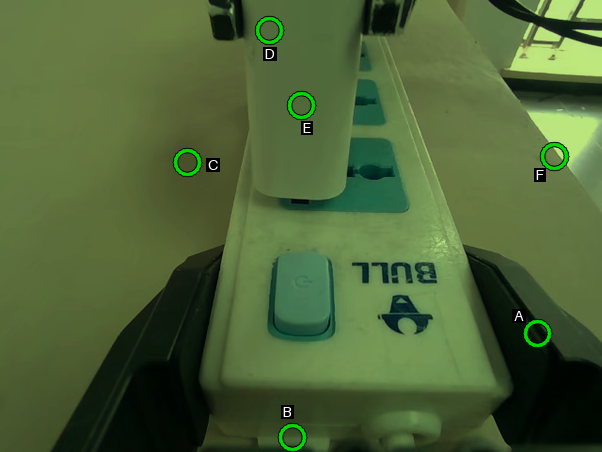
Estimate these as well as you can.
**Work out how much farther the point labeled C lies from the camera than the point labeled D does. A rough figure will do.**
Depth difference is 0.10 m.

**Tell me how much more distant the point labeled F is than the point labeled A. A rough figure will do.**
Around 0.12 m, I think.

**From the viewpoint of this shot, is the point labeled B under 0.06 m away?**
no

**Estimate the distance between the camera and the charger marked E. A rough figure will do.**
Its depth is about 0.07 m.

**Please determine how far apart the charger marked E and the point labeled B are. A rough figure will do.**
Just about 0.07 m.

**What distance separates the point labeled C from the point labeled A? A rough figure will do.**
approx 0.15 m

